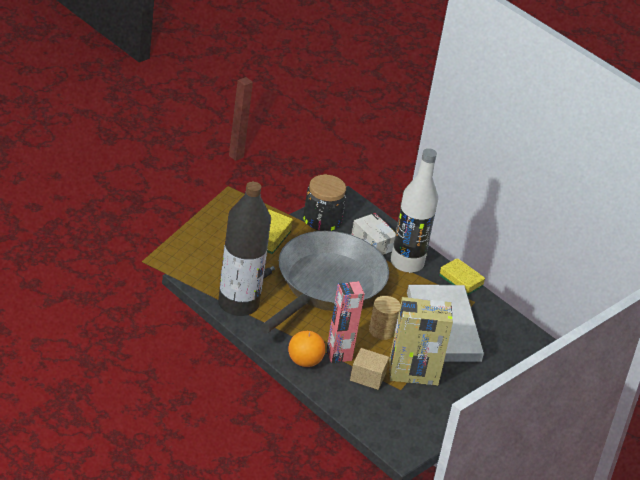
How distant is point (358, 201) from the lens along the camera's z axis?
4.030 meters

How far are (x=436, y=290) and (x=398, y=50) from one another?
2569mm

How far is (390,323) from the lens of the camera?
11.952 ft

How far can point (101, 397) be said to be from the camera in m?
4.693

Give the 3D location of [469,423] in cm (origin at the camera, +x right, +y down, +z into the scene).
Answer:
(27.5, 33.7, 320.8)

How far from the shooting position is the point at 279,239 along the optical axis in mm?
3846

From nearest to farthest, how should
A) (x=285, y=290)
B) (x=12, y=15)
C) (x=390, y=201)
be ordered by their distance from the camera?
(x=285, y=290)
(x=390, y=201)
(x=12, y=15)

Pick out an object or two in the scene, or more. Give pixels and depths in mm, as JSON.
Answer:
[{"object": "jar", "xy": [325, 203], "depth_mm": 3870}, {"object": "bottle", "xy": [245, 253], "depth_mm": 3562}]

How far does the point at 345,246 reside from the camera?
3.859 meters

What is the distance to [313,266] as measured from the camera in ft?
12.531

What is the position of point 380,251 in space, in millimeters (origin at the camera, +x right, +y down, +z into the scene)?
(134, 26, 3874)

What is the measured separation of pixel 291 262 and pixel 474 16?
69.7 cm

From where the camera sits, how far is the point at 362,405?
11.514 ft

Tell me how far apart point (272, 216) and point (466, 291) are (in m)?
0.462

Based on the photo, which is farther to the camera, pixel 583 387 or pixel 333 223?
pixel 333 223

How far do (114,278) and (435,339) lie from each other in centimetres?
178.2

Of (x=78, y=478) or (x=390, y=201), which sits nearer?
(x=78, y=478)

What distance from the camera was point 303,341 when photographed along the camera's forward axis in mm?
3536
